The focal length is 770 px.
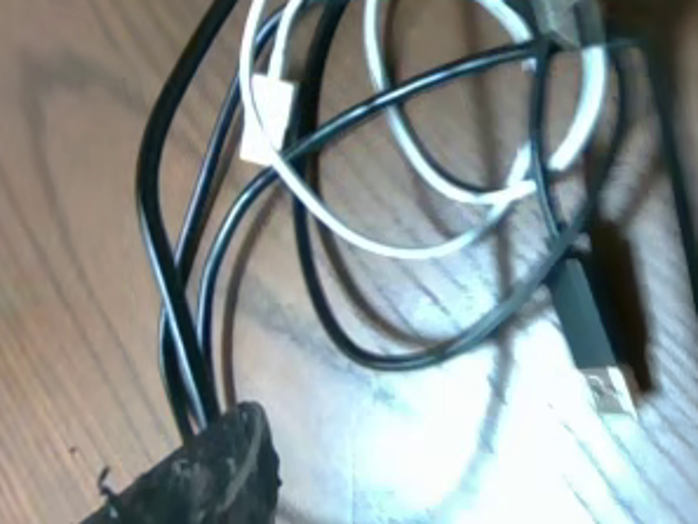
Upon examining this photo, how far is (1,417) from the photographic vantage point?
1.087 feet

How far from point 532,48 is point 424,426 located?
0.349ft

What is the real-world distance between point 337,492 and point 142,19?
0.564ft

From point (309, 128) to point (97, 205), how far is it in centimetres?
9.9

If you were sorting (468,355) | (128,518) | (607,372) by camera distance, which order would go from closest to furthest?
(128,518), (607,372), (468,355)

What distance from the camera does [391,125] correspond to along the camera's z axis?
0.217 meters

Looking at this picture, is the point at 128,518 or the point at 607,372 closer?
the point at 128,518

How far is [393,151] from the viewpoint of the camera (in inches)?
8.54

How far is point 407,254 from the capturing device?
21.5 centimetres

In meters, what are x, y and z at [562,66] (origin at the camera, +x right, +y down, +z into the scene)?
(0.054, -0.049, 0.185)

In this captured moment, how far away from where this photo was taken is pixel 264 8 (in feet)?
0.786

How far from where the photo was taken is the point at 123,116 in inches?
11.18

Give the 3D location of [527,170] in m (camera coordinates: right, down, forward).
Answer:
(0.046, -0.023, 0.191)

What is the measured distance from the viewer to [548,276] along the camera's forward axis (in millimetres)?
183

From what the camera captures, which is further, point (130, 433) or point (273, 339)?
point (130, 433)

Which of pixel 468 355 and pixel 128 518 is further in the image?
pixel 468 355

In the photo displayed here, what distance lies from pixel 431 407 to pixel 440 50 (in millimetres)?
98

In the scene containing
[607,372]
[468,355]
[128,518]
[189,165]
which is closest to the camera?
[128,518]

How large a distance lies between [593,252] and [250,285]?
114 millimetres

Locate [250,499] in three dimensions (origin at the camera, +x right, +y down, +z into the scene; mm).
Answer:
(-11, 28, 98)

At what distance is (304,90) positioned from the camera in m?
0.234

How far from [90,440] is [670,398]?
211mm

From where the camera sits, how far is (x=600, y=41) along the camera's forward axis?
0.558ft
